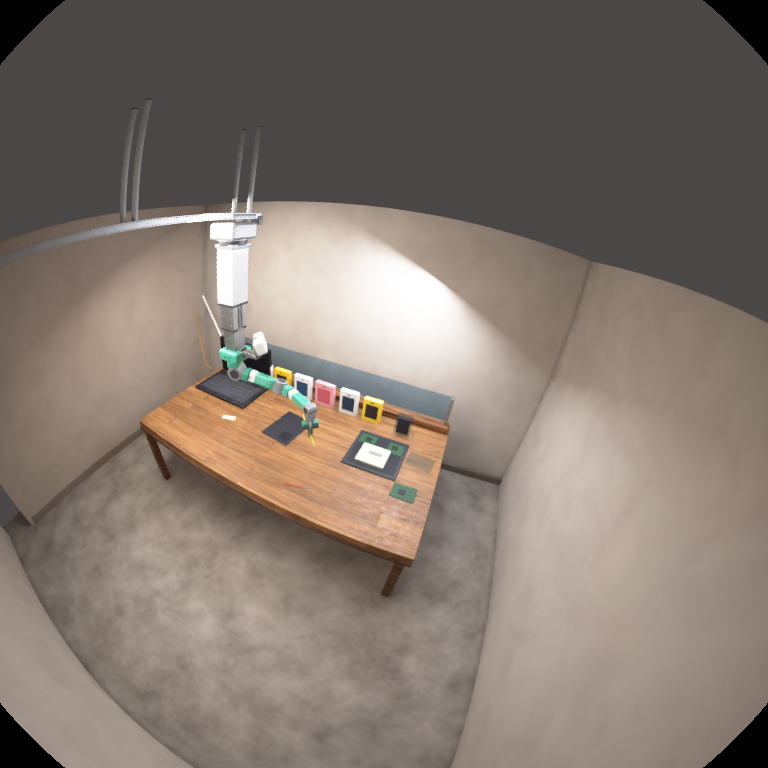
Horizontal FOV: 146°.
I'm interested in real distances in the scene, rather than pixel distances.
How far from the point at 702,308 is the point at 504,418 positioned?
2.31 m

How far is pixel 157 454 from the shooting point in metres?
2.31

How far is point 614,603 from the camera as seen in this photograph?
0.72 meters

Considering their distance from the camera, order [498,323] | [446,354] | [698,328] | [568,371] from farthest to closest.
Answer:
[446,354], [498,323], [568,371], [698,328]

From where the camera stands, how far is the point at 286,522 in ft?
8.06

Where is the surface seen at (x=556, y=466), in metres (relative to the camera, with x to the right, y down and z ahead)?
(1.254, 0.600, 1.886)

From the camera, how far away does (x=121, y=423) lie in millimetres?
2562

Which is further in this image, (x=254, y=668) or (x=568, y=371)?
(x=568, y=371)

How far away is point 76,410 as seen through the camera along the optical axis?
1.92 m

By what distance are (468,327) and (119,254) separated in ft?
11.74

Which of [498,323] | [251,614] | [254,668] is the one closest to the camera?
[254,668]

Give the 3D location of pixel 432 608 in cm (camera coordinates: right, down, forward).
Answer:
(38.9, 180.0, 192.6)

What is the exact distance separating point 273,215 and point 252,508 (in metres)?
2.96

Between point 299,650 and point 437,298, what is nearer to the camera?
point 299,650

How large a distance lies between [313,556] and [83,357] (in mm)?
2969

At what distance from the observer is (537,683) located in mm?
813

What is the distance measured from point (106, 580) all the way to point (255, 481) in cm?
182.1

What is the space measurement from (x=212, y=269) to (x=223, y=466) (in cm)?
261.1

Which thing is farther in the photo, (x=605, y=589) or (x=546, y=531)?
(x=546, y=531)

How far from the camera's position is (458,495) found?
3055 millimetres

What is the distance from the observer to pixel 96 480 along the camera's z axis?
2.12 m

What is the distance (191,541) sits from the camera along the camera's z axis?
2016 mm

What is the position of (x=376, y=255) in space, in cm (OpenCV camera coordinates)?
(-6.9, -117.4, 258.1)
